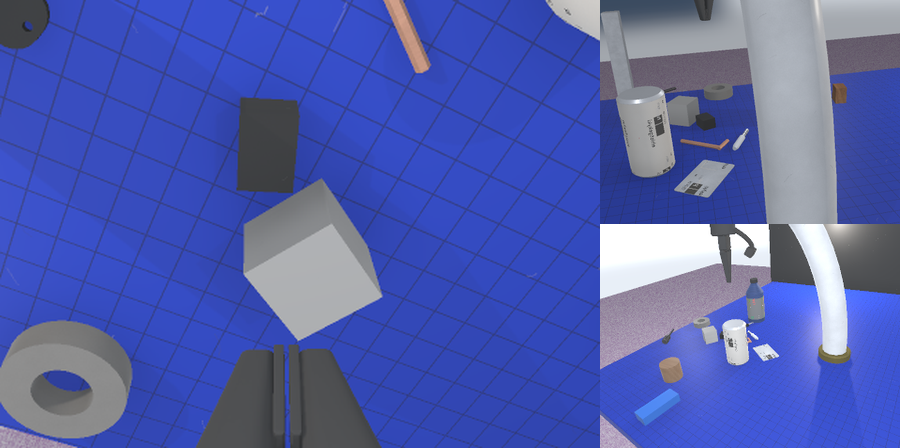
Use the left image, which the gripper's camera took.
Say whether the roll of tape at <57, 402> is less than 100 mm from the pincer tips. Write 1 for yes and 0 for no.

0

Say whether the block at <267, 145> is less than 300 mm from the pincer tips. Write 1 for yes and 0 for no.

1

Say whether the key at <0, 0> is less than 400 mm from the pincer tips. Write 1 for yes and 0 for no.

1

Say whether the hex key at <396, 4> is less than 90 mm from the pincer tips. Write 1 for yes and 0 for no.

0

